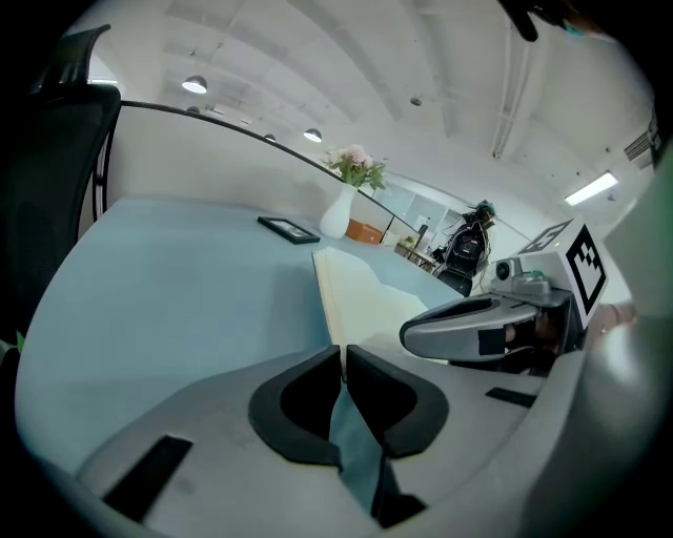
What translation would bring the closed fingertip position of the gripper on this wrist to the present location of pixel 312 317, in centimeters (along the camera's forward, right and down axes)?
(7.7, -4.1, 0.8)

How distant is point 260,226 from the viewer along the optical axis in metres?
0.383

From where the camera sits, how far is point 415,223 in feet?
11.936

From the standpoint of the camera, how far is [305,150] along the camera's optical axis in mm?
4694

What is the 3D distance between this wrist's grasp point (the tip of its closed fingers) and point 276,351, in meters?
0.071

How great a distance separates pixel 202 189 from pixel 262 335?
509 mm

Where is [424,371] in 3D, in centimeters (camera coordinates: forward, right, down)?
(6.3, 4.0, 5.0)

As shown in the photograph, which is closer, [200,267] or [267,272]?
[200,267]

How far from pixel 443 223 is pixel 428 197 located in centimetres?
81.3

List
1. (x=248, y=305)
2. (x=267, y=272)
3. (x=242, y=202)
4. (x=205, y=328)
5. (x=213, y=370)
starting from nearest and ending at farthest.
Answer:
(x=213, y=370) < (x=205, y=328) < (x=248, y=305) < (x=267, y=272) < (x=242, y=202)

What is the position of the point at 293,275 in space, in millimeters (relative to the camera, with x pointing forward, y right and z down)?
(251, -74, 13)

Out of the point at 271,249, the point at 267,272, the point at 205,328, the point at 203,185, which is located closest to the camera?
the point at 205,328

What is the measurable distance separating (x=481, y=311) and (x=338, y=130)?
233.11 inches

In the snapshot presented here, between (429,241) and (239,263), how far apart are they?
3956mm

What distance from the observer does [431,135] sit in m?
2.813

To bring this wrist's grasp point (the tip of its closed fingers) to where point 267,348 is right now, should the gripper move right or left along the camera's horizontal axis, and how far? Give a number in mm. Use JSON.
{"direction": "left", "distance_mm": 72}

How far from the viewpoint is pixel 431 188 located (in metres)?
3.134

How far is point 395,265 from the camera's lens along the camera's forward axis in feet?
2.133

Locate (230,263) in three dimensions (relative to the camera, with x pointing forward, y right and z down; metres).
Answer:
(0.205, -0.158, -0.007)

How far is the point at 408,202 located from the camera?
12.260 ft

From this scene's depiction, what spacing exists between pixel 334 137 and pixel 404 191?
285.2 cm

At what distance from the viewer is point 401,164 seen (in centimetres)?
334.6

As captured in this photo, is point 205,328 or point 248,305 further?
point 248,305

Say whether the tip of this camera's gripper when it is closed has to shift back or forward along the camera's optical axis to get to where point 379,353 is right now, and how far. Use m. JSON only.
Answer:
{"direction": "back", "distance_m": 0.020}

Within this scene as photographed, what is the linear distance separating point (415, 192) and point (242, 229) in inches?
176.99

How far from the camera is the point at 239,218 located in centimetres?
37.2

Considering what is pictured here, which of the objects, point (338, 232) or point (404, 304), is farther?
point (338, 232)
